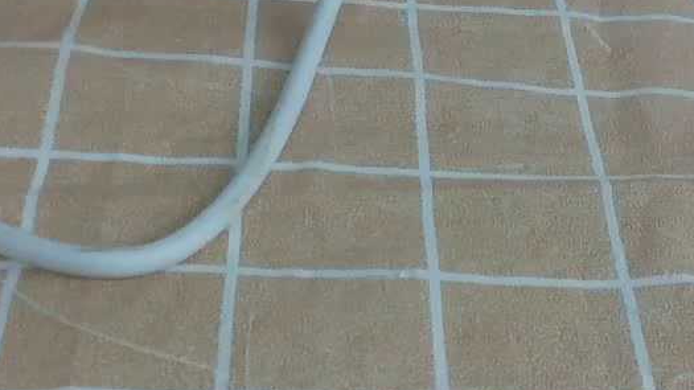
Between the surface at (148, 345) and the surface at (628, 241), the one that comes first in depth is the surface at (148, 345).
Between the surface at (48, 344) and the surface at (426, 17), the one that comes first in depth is the surface at (48, 344).
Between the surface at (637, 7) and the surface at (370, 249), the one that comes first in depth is the surface at (370, 249).
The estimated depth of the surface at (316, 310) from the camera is 27.2cm.
